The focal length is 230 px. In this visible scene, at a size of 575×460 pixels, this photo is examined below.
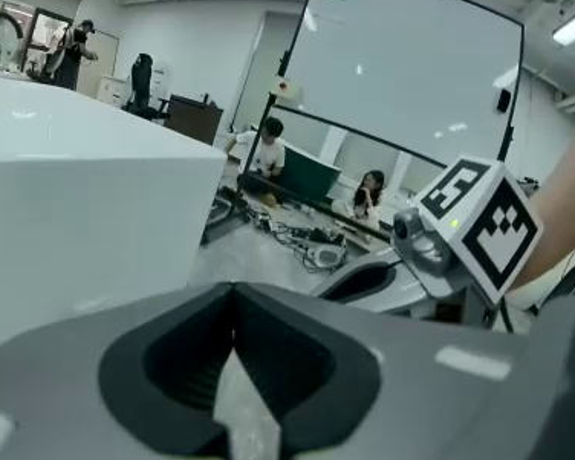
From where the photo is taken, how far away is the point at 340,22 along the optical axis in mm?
823

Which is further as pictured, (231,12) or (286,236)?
(231,12)

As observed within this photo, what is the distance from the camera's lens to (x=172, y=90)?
3.019m

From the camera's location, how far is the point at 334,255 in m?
1.364

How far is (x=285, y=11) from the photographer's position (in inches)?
92.37

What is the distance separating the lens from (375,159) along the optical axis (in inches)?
108.32

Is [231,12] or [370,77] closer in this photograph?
[370,77]

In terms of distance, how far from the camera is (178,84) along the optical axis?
116.69 inches

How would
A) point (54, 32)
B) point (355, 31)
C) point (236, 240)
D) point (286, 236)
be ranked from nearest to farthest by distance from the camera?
point (355, 31)
point (236, 240)
point (286, 236)
point (54, 32)

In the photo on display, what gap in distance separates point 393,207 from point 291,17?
2.896m

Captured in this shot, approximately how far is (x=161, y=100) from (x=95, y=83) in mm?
2733

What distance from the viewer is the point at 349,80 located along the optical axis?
909 millimetres

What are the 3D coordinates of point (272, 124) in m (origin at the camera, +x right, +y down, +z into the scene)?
(-0.104, -0.922, 1.888)

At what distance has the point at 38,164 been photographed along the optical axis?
175mm

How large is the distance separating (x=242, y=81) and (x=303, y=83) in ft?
7.965

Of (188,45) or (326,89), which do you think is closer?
(326,89)

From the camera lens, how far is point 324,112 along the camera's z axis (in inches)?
38.59

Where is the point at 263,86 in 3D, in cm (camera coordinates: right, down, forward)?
(-26.6, -199.9, 281.3)

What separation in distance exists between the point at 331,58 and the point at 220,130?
2571 millimetres

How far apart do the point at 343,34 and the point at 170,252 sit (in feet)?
3.828

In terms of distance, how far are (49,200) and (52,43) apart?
566.5cm

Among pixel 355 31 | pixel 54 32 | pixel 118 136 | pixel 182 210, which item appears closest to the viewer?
pixel 118 136

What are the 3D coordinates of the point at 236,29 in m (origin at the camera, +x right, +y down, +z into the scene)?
(-0.631, -2.933, 2.532)
